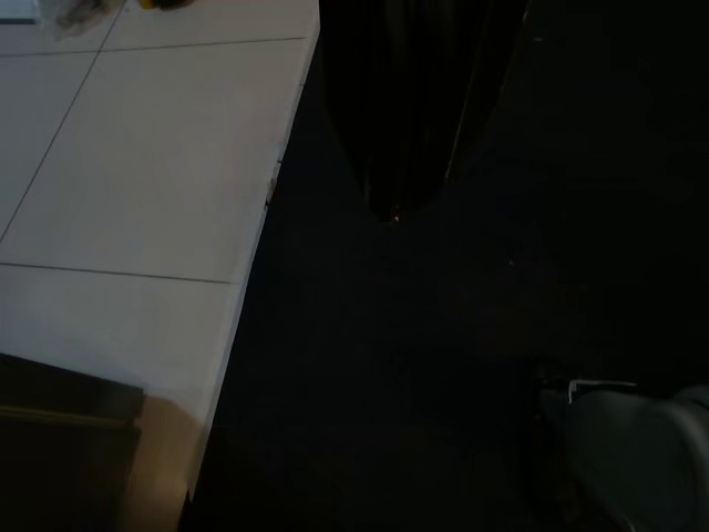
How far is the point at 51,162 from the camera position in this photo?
2.997 ft

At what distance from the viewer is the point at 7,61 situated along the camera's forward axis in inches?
42.97

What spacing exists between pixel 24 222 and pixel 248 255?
521 mm

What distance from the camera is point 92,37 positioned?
1035 millimetres

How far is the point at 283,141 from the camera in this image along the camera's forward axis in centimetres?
80.0

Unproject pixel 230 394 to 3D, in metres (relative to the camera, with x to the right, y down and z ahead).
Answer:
(-0.185, 0.178, 0.651)

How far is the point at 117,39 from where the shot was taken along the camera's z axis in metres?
1.002

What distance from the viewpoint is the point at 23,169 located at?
924 millimetres

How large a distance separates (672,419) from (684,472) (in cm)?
2.8

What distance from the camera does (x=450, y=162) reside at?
0.268ft

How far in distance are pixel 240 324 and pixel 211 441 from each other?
17.8cm

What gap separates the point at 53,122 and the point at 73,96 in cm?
7.4

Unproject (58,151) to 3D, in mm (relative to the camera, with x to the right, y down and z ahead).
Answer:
(-631, -260, 920)

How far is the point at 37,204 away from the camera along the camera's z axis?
2.898 feet

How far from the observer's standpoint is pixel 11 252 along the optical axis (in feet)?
2.824

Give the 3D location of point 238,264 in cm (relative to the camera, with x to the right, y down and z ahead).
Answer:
(-19.2, -1.6, 72.2)

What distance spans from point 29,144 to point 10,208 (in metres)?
0.160
